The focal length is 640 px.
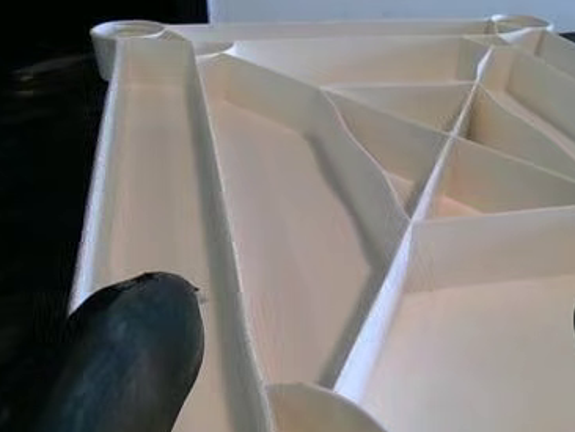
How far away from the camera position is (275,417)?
0.145 meters

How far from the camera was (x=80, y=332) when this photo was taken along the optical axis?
0.239ft

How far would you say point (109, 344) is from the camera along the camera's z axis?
73 mm

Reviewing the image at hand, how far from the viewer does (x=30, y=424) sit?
6.0 cm

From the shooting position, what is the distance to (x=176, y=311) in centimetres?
9.1

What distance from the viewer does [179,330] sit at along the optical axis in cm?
9.2

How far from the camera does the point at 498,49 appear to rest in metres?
0.442

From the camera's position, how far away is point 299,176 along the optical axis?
0.940ft

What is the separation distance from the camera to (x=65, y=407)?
0.205 ft
